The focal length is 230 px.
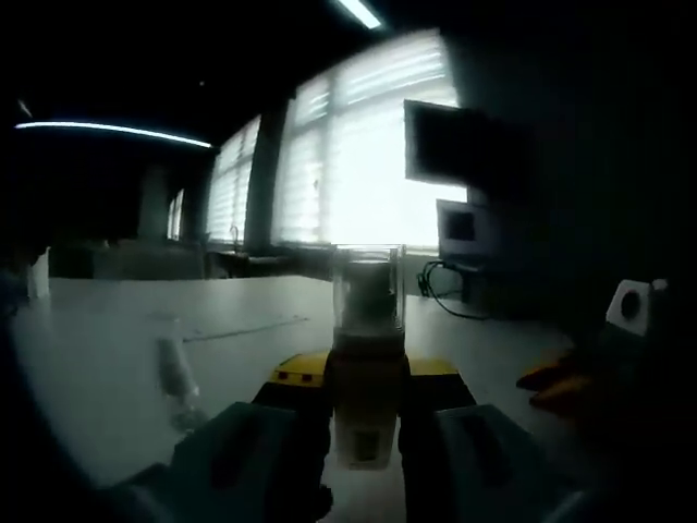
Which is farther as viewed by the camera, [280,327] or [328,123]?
[328,123]

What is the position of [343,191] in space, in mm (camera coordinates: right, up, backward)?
(-81, 440, -1653)

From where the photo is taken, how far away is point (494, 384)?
0.22 meters

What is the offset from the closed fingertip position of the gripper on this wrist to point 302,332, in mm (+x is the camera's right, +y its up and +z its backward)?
(-98, -105, -292)

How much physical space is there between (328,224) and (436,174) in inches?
41.45

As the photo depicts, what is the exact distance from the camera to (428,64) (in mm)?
1248

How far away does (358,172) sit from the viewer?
1578 millimetres

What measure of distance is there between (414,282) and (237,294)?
0.95 meters

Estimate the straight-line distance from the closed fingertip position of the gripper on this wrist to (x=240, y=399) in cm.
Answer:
17.1

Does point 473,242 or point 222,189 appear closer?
point 473,242

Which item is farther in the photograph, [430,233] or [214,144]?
[214,144]

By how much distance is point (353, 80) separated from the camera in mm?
1655

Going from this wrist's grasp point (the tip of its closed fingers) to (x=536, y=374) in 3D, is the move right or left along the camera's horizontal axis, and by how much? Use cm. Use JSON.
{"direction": "right", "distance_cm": 14.9}

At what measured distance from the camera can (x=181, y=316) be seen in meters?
0.38

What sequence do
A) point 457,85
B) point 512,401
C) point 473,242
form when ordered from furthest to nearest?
point 457,85 → point 473,242 → point 512,401

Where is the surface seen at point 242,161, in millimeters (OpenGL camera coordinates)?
(-1504, 1200, -2677)

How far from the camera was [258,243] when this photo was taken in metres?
2.24

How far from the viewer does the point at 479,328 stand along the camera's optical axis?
0.45 metres

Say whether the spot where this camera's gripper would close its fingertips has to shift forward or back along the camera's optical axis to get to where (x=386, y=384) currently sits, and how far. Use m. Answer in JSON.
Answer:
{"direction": "back", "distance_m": 0.036}

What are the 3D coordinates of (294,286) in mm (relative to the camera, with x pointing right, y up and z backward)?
(-250, -143, -934)

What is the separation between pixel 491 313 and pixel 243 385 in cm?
63.1

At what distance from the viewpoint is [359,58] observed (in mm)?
1627

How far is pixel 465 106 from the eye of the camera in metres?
1.06

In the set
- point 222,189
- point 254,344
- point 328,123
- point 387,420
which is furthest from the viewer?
point 222,189

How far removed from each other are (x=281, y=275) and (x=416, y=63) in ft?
6.68

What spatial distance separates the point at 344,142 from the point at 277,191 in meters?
0.84

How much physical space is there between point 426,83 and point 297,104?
4.772ft
